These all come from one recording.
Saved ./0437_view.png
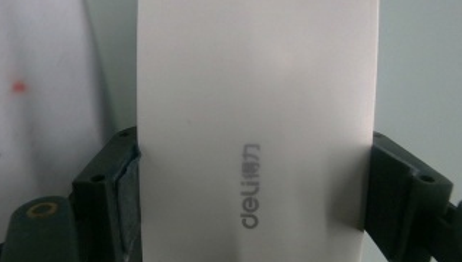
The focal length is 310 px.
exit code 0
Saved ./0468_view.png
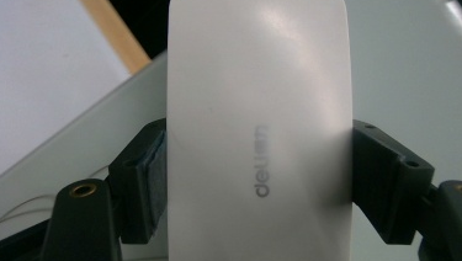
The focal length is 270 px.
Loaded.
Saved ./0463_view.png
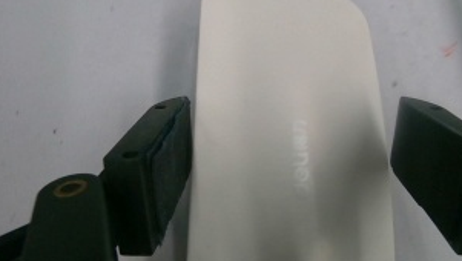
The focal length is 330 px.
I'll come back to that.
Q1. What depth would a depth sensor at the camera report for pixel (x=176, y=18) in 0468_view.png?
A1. 87 millimeters

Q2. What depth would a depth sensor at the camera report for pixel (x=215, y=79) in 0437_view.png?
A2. 84 millimeters

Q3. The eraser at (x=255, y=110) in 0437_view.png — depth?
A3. 84 millimeters

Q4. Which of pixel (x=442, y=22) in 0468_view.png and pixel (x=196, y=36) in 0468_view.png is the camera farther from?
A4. pixel (x=442, y=22) in 0468_view.png

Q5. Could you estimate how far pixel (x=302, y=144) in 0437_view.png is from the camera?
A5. 85 millimeters

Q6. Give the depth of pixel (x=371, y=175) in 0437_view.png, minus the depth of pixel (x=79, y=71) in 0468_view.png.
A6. -237 millimeters

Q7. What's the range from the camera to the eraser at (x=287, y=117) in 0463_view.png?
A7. 109 millimeters

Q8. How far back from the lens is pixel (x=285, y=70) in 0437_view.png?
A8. 84 millimeters

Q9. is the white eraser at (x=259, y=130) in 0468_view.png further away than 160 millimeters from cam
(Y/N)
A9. N

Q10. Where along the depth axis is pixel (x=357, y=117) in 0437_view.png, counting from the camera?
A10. 86 millimeters

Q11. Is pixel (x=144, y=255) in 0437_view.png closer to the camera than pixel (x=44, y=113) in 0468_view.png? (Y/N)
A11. Y

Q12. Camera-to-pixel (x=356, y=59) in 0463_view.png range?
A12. 118 millimeters

